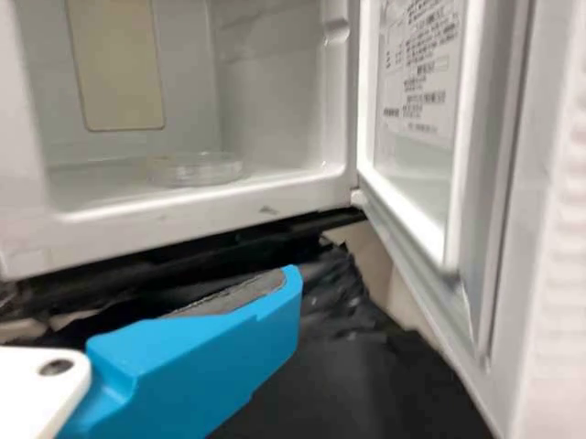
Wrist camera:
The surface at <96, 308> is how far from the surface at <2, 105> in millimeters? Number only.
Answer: 150
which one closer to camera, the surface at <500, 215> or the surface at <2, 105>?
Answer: surface at <500, 215>
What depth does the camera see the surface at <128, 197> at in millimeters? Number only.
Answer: 313
